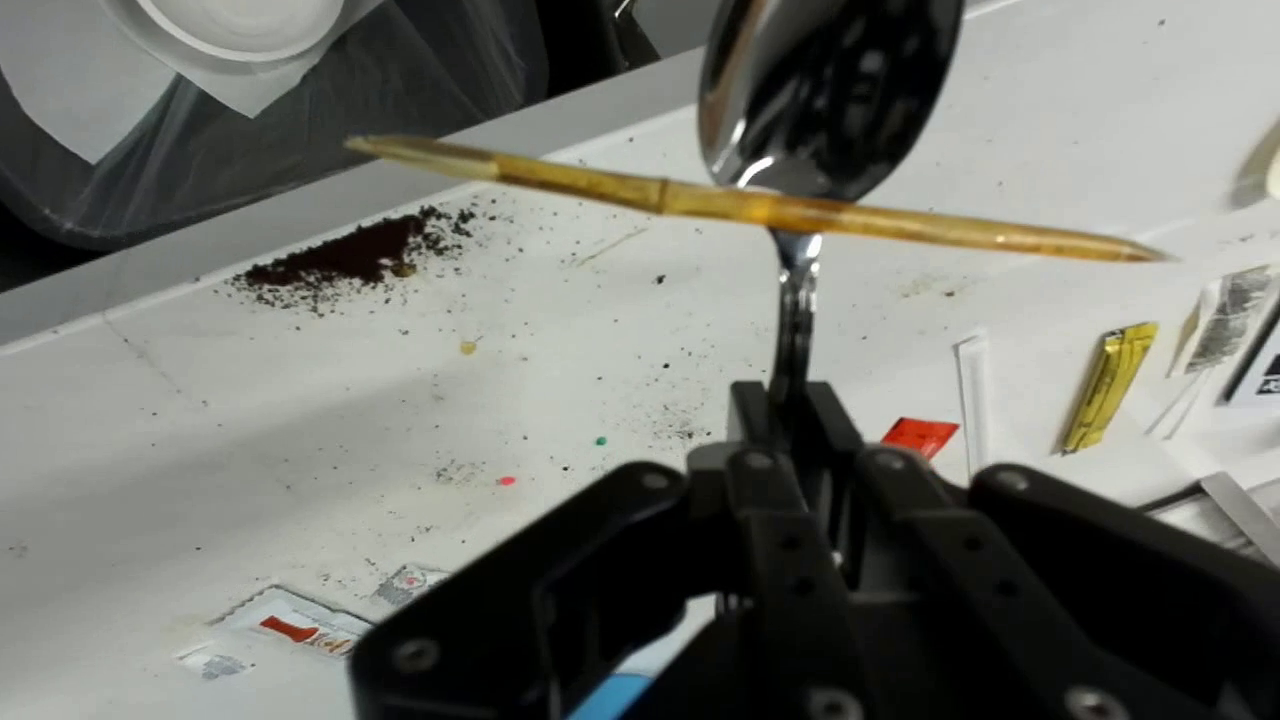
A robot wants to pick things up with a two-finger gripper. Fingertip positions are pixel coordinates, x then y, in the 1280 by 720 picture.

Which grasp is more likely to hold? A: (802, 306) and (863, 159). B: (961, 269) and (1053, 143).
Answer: B

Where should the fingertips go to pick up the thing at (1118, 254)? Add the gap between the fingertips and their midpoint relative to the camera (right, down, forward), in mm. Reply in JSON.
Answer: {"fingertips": [[973, 272], [1073, 149]], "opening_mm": 53, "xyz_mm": [136, -54, 267]}

